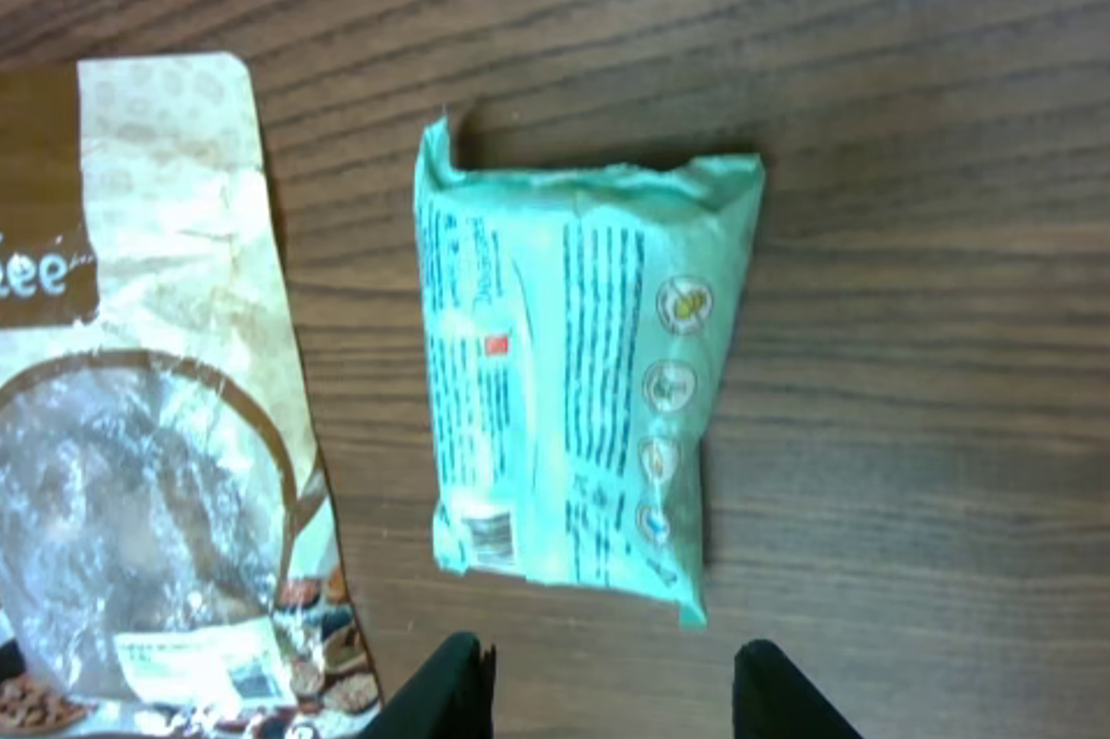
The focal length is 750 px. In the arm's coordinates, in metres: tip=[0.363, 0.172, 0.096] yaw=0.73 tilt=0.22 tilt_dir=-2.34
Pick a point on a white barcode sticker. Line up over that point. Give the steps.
White barcode sticker: pixel (216, 666)
Spot straight below the gripper: (715, 397)
Offset right in the image ≈ -0.160 m
Offset up in the image ≈ -0.114 m
Image right, in the arm's axes = (cos(yaw), sin(yaw)) = (cos(0.73), sin(0.73)) = (0.745, 0.667)
Image up, in the arm's axes = (-sin(yaw), cos(yaw)) = (-0.667, 0.745)
Move = offset right * image right + offset up * image up = -0.160 * (0.745, 0.667) + (-0.114) * (-0.667, 0.745) = (-0.043, -0.192) m
Goal = tip + move = (0.363, 0.172) + (-0.043, -0.192) = (0.320, -0.020) m
Distance to move = sqrt((-0.043)^2 + (-0.192)^2) = 0.197 m
Lined up to begin with (within 0.02 m)? 0.197 >= 0.02, so no
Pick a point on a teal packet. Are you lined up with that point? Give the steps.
Teal packet: pixel (587, 260)
Spot straight below the gripper: (715, 397)
Offset right in the image ≈ -0.028 m
Offset up in the image ≈ 0.032 m
Image right, in the arm's axes = (cos(yaw), sin(yaw)) = (cos(0.73), sin(0.73)) = (0.745, 0.667)
Image up, in the arm's axes = (-sin(yaw), cos(yaw)) = (-0.667, 0.745)
Move = offset right * image right + offset up * image up = -0.028 * (0.745, 0.667) + 0.032 * (-0.667, 0.745) = (-0.042, 0.005) m
Goal = tip + move = (0.363, 0.172) + (-0.042, 0.005) = (0.321, 0.177) m
Distance to move = sqrt((-0.042)^2 + 0.005^2) = 0.042 m
Lined up (within 0.02 m)? 0.042 >= 0.02, so no
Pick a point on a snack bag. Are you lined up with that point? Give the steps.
Snack bag: pixel (105, 394)
Spot straight below the gripper: (715, 397)
Offset right in the image ≈ -0.168 m
Offset up in the image ≈ -0.016 m
Image right, in the arm's axes = (cos(yaw), sin(yaw)) = (cos(0.73), sin(0.73)) = (0.745, 0.667)
Image up, in the arm's axes = (-sin(yaw), cos(yaw)) = (-0.667, 0.745)
Move = offset right * image right + offset up * image up = -0.168 * (0.745, 0.667) + (-0.016) * (-0.667, 0.745) = (-0.114, -0.124) m
Goal = tip + move = (0.363, 0.172) + (-0.114, -0.124) = (0.249, 0.048) m
Distance to move = sqrt((-0.114)^2 + (-0.124)^2) = 0.168 m
Lined up (within 0.02 m)? 0.168 >= 0.02, so no
